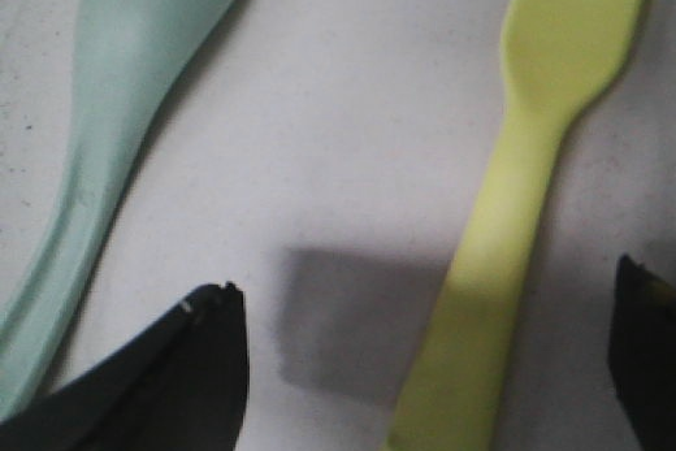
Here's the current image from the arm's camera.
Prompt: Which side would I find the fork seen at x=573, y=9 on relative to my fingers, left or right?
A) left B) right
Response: B

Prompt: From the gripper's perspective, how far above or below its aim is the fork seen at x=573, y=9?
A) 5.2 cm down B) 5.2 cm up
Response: B

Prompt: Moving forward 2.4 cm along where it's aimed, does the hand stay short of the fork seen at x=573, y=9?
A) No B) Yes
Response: B

